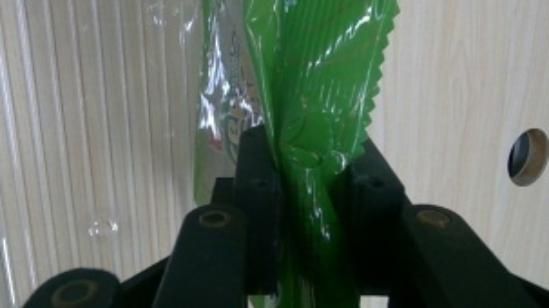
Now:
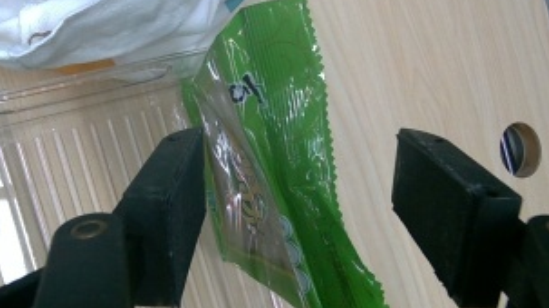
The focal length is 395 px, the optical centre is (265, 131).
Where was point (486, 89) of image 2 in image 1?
[521, 85]
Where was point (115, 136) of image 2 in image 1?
[96, 22]
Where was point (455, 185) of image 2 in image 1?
on the gripper
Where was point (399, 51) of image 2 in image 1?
[451, 15]
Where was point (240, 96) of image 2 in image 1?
moved
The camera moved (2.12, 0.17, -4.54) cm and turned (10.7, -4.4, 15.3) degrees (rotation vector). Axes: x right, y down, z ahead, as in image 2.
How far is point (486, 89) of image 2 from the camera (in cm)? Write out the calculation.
Match in image 1: (521, 85)
Lens distortion: small
Corrected for the turn = (521, 85) rotated by (-10.7, 4.4, -15.3) degrees = (548, 86)
Disparity in x = 548 − 486 = 62 px
Pixels from centre = 548 − 265 = 283 px
Depth = (focal length × move right − pixels from centre × move ahead) / disparity = (395 × 2.12 − 283 × (-4.54)) / 62 = (837.4 − (-1284.82)) / 62 = 2122.22 / 62 = 34.2 cm
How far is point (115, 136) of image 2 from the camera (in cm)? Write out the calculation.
Match in image 1: (96, 22)
Lens distortion: small
Corrected for the turn = (96, 22) rotated by (-10.7, 4.4, -15.3) degrees = (122, 141)
Disparity in x = 122 − 115 = 7 px, too small to triangulate
Estimated depth ≈ 24.6 cm
